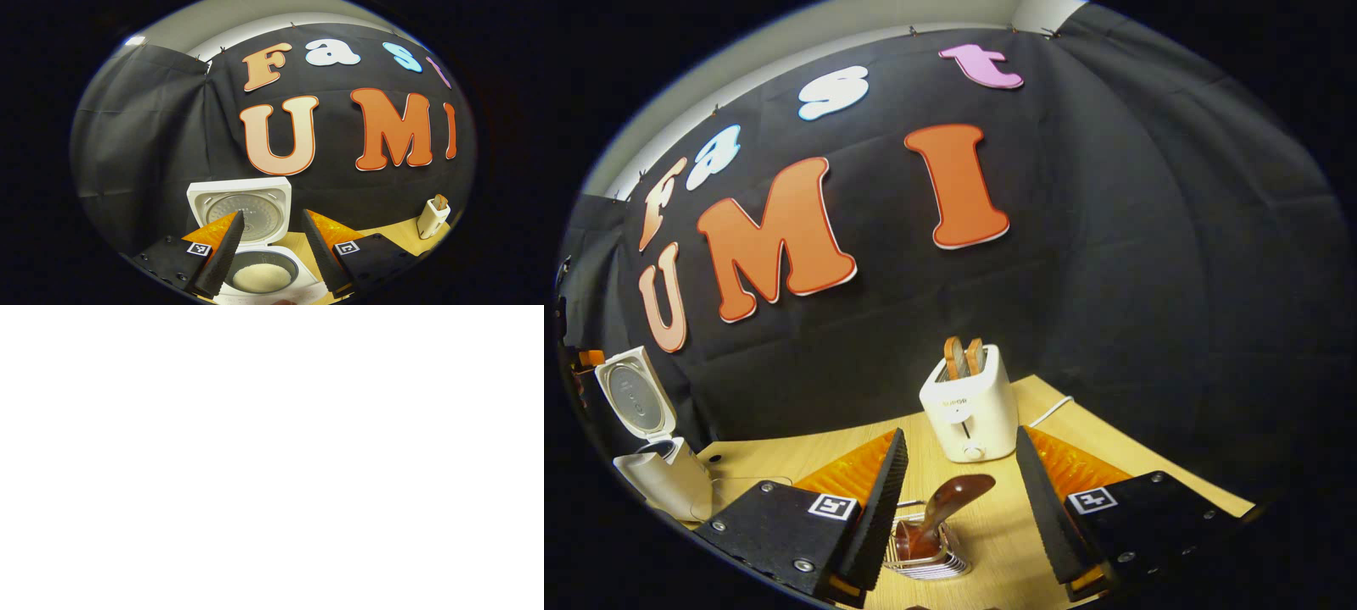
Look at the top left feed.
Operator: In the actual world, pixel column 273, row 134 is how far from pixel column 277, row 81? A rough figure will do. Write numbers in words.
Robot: Twenty-seven centimetres.
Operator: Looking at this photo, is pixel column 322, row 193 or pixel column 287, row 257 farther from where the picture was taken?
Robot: Pixel column 322, row 193.
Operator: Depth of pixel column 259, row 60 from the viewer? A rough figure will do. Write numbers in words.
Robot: Fifty-five centimetres.
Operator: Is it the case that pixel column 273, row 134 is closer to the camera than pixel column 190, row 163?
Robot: Yes.
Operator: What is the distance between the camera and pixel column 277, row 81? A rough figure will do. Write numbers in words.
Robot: Fifty centimetres.
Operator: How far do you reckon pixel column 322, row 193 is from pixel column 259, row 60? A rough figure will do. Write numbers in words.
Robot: Seventy-seven centimetres.
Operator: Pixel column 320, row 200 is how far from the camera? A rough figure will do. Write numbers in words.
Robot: Forty-eight centimetres.
